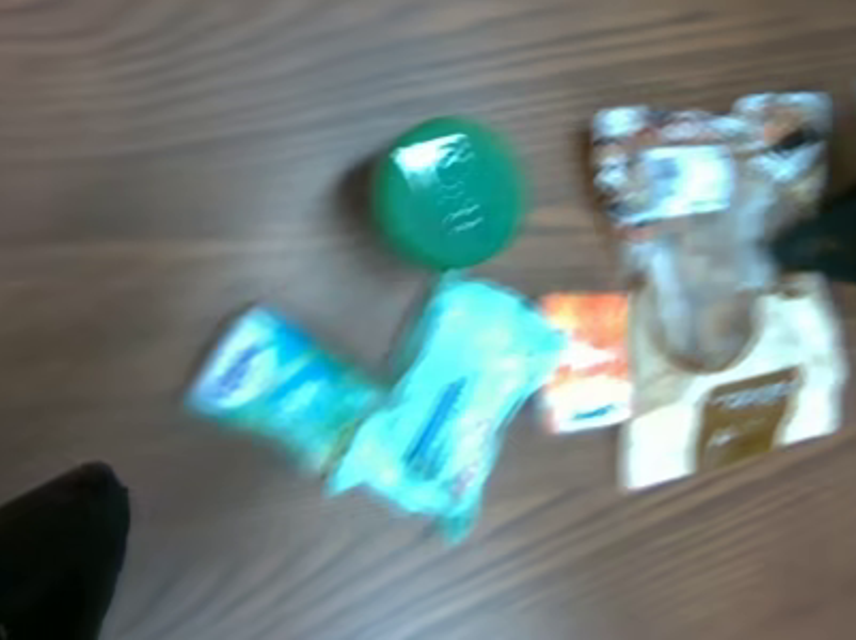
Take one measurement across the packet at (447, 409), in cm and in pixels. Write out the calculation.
True span ≈ 12.3 cm
Endpoints: (397, 508), (507, 294)
Apparent span = √((507 - 397)² + (508 - 294)²) = 241 px
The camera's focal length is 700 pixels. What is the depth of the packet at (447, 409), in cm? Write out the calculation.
Depth = focal length × true span / apparent span = 700 × 12.3 / 241 = 35.7 cm
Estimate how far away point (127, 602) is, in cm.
32.5
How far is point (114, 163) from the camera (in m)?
0.327
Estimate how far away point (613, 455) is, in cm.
41.3
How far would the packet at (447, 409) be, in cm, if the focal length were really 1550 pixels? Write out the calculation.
Depth = focal length × true span / apparent span = 1550 × 12.3 / 241 = 79.1 cm
